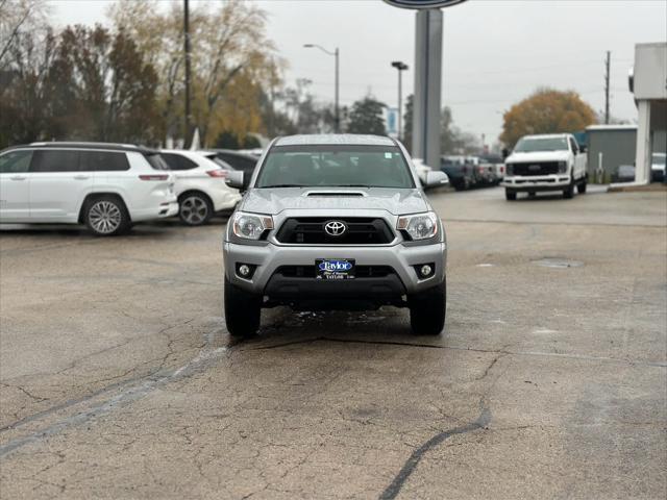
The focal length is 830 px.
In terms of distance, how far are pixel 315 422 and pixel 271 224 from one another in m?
2.21

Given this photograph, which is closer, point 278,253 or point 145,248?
point 278,253

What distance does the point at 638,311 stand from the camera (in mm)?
8586

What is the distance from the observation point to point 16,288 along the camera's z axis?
9867mm

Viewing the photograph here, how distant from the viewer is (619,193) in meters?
30.5

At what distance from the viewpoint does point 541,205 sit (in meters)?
24.6

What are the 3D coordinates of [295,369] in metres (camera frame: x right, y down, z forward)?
(-0.28, 0.89, 6.23)

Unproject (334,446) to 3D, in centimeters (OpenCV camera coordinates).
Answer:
(0, 108, 458)

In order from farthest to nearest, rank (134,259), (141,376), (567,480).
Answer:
(134,259) → (141,376) → (567,480)

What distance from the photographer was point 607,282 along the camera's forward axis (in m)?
10.5

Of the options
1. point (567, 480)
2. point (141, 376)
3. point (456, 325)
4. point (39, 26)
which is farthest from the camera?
point (39, 26)

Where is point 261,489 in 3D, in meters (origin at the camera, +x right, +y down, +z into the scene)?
(-0.35, 1.15, 4.00)

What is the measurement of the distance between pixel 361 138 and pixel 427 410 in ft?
13.5

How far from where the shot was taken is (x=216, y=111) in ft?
171

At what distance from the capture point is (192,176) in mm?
17484

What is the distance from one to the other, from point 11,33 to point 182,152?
16.0 metres

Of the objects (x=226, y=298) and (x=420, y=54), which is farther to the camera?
(x=420, y=54)

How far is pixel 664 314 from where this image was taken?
849 cm

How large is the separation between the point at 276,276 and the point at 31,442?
2.48 metres

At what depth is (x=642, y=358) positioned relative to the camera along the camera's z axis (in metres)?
6.64

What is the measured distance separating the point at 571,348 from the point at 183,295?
4.46 meters

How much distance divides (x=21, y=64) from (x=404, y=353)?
26.1 metres

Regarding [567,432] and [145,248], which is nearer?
[567,432]
